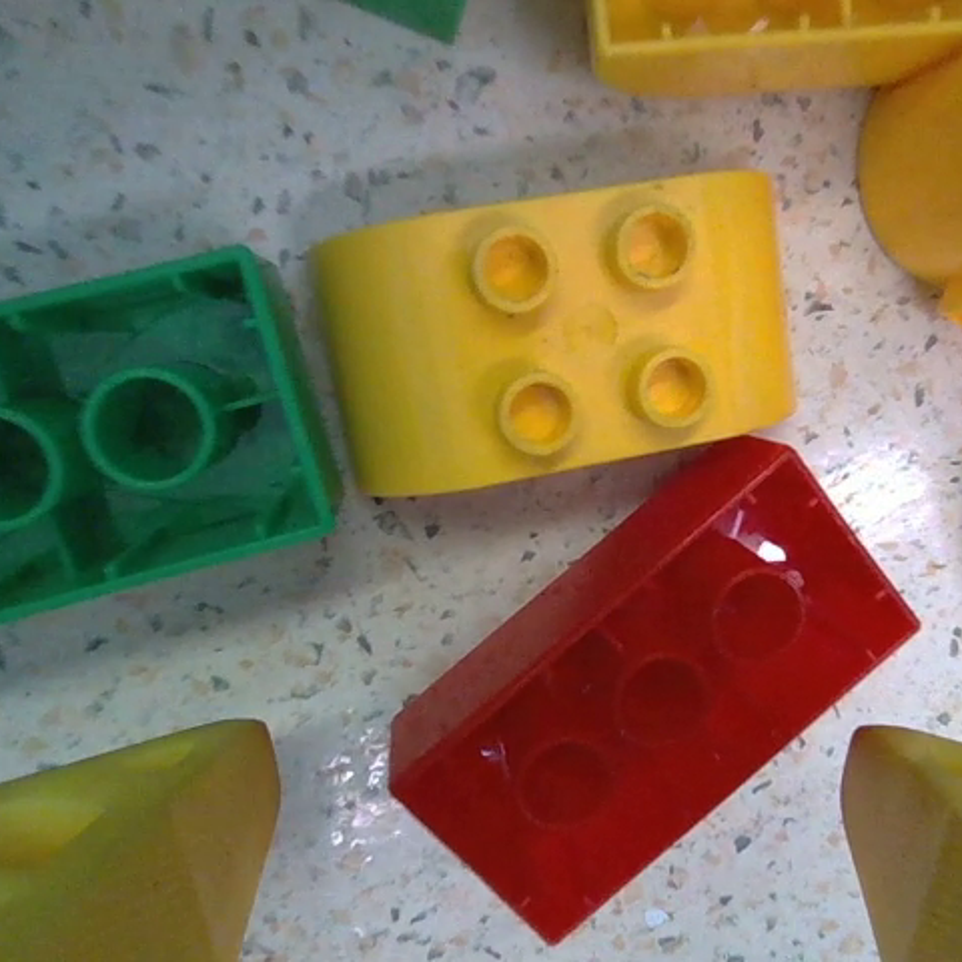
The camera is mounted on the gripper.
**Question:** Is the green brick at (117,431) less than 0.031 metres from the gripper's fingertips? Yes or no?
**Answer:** No

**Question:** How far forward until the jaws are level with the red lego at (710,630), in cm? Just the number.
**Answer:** 1.2

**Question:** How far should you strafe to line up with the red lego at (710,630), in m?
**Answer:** right 0.019

